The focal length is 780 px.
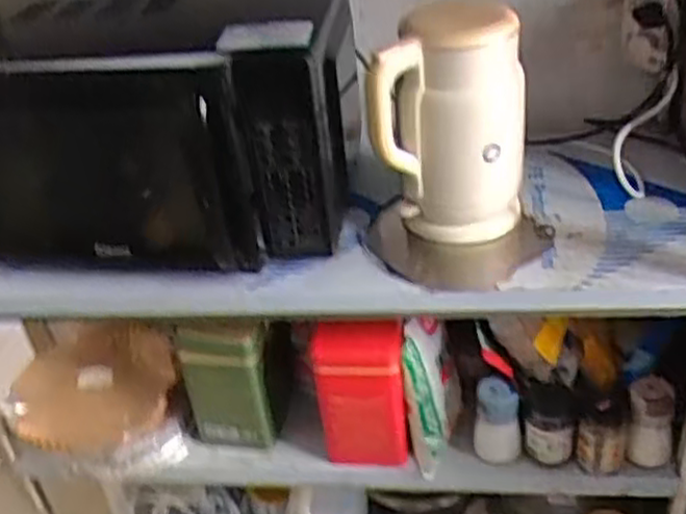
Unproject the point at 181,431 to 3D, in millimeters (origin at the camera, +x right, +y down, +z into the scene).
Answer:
(-230, 249, 1106)

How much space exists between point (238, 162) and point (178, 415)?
0.445 meters

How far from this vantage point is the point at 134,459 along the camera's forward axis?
1054 millimetres

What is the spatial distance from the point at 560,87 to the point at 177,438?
72.4 cm

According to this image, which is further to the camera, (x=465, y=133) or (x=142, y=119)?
(x=465, y=133)

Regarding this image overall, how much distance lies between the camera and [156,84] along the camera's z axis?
75.9 cm

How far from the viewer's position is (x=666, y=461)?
3.307 feet

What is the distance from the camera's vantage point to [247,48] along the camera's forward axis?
0.796 meters

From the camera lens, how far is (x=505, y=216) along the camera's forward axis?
957 millimetres

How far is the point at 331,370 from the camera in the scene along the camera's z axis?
961 mm

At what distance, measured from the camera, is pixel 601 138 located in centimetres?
104.7

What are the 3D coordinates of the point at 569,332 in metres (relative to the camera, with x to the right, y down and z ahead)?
(0.292, 0.097, 1.007)

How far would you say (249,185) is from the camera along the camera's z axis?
0.853 m

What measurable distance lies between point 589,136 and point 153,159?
0.584 meters

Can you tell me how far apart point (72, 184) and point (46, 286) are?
5.39 inches

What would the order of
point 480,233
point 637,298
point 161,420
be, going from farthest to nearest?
1. point 161,420
2. point 480,233
3. point 637,298

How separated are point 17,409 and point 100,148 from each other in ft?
1.424

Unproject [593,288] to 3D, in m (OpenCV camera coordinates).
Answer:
(0.274, 0.035, 0.856)

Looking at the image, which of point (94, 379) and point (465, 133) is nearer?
point (465, 133)

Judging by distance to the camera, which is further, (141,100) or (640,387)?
(640,387)

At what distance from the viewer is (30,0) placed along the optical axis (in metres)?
1.037

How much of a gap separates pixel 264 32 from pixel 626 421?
638mm

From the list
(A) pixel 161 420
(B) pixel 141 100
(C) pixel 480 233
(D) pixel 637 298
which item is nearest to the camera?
(B) pixel 141 100
